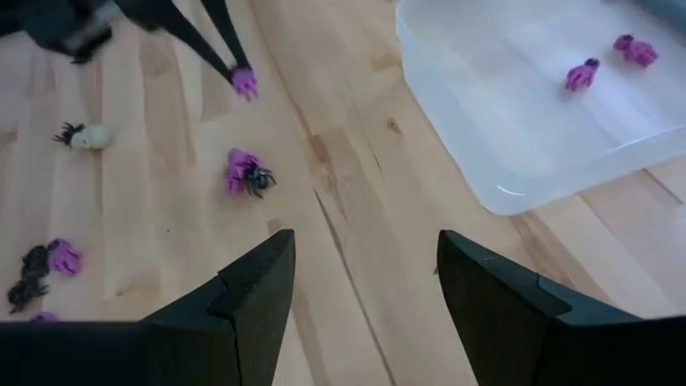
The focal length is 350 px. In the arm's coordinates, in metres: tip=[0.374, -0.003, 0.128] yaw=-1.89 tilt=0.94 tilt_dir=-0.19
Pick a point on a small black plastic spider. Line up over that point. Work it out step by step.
Small black plastic spider: pixel (27, 290)
Going straight down, the gripper lands at: (390, 333)
Error right in the image ≈ -0.271 m
Error up in the image ≈ 0.034 m
Image right, in the arm's axes = (cos(yaw), sin(yaw)) = (cos(-1.89), sin(-1.89)) = (-0.314, -0.949)
Image up, in the arm's axes = (-sin(yaw), cos(yaw)) = (0.949, -0.314)
Move = error right × image right + error up × image up = -0.271 × (-0.314, -0.949) + 0.034 × (0.949, -0.314) = (0.117, 0.247) m
New position = tip + move = (0.374, -0.003) + (0.117, 0.247) = (0.491, 0.244) m
Distance to move = √(0.117² + 0.247²) = 0.273 m
Lined up before moving (within 0.02 m)? 0.273 ≥ 0.02, so no
